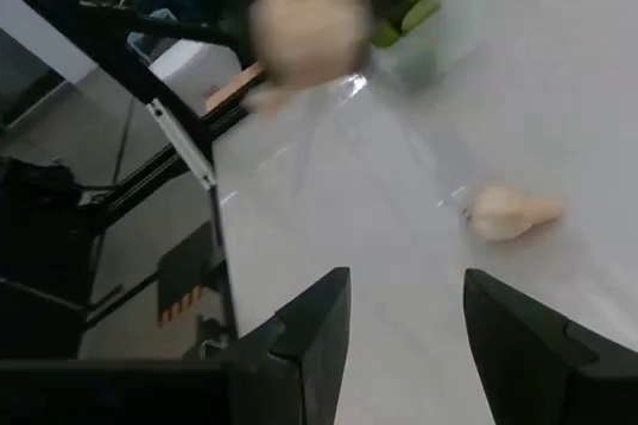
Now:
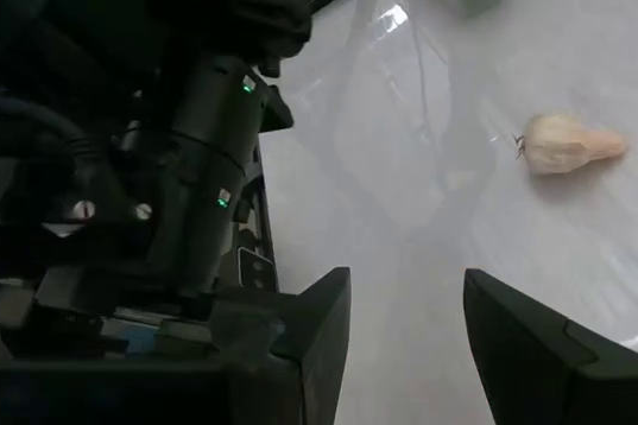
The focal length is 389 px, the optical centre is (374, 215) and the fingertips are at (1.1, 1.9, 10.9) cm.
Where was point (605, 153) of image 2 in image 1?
[544, 218]
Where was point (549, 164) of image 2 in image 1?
[495, 231]
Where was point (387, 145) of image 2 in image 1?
[351, 213]
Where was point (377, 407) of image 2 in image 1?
out of view
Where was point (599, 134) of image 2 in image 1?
[536, 202]
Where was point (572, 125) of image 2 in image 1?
[511, 195]
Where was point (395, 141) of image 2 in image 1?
[358, 209]
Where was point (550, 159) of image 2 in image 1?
[495, 227]
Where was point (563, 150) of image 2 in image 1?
[506, 218]
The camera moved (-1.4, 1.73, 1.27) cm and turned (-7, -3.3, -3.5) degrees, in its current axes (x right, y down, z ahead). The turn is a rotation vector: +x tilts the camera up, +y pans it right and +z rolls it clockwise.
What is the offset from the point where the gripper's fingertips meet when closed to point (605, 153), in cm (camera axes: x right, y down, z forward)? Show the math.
Match in image 1: (544, 218)
Lens distortion: small
Corrected for the turn = (544, 218) rotated by (7, 3.3, 3.5) degrees = (573, 181)
Parallax in x = 573 - 605 = -32 px
Pixels from centre = 573 - 374 = 199 px
Depth = (focal length · move right - pixels from centre · move ahead) / parallax = (389 · (-1.4) - 199 · 1.27) / (-32) = (-544.6 - 252.73) / (-32) = -797.33 / (-32) = 24.9 cm
Right of the camera = (x - centre x) · depth / focal length = (605 - 374) · 24.9 / 389 = 14.8 cm
Down from the camera = (y - centre y) · depth / focal length = (153 - 215) · 24.9 / 389 = -4.0 cm
Offset = (right, down, depth) - fingertips = (14.8, -4.0, 24.9) - (1.1, 1.9, 10.9) = (13.7, -5.9, 14.0) cm
If I closed now, would that point be between the fingertips? no
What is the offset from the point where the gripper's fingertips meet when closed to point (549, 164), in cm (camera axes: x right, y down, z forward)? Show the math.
Match in image 1: (495, 231)
Lens distortion: small
Corrected for the turn = (495, 231) rotated by (7, 3.3, 3.5) degrees = (520, 191)
Parallax in x = 520 - 549 = -29 px
Pixels from centre = 520 - 374 = 146 px
Depth = (focal length · move right - pixels from centre · move ahead) / parallax = (389 · (-1.4) - 146 · 1.27) / (-29) = (-544.6 - 185.42) / (-29) = -730.02 / (-29) = 25.2 cm
Right of the camera = (x - centre x) · depth / focal length = (549 - 374) · 25.2 / 389 = 11.3 cm
Down from the camera = (y - centre y) · depth / focal length = (164 - 215) · 25.2 / 389 = -3.3 cm
Offset = (right, down, depth) - fingertips = (11.3, -3.3, 25.2) - (1.1, 1.9, 10.9) = (10.2, -5.2, 14.3) cm
If I closed now, would that point be between the fingertips? no
